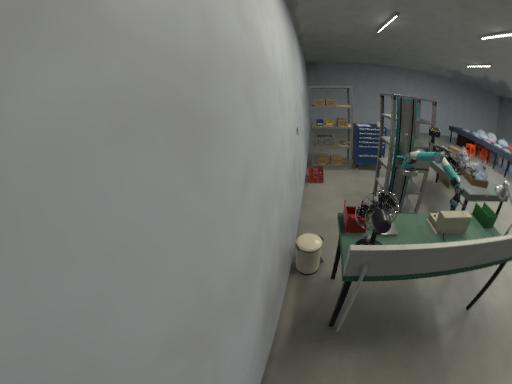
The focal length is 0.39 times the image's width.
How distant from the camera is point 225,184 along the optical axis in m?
0.479

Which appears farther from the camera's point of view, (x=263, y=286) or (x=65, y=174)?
(x=263, y=286)

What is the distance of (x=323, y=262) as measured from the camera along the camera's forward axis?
193.3 cm

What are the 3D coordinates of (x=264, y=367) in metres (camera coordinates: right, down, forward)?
(0.061, 1.264, 1.023)

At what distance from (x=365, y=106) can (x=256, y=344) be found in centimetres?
996.4

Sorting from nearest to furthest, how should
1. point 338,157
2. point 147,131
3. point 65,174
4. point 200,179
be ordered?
point 65,174 → point 147,131 → point 200,179 → point 338,157

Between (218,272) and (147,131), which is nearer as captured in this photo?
(147,131)

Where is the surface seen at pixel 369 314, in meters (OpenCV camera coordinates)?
(0.981, 1.059, 1.276)

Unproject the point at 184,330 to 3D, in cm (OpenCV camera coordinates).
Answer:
(-13.8, 26.8, 29.8)

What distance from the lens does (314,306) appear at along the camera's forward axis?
1.488 m

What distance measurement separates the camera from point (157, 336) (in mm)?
229

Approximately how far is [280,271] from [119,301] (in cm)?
128.8

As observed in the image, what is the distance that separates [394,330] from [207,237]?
176.2cm

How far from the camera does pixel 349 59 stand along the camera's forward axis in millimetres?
6354

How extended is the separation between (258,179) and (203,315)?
20.23 inches

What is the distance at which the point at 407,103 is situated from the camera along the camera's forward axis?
132.2 cm

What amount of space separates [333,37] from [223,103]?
533.3cm

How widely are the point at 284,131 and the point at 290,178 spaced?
460 millimetres

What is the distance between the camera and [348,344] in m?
1.093

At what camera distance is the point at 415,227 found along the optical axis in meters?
1.102

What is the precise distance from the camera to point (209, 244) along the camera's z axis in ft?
1.337

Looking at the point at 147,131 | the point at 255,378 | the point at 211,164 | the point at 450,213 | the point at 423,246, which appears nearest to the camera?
the point at 147,131

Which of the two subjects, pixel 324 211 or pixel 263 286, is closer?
pixel 263 286
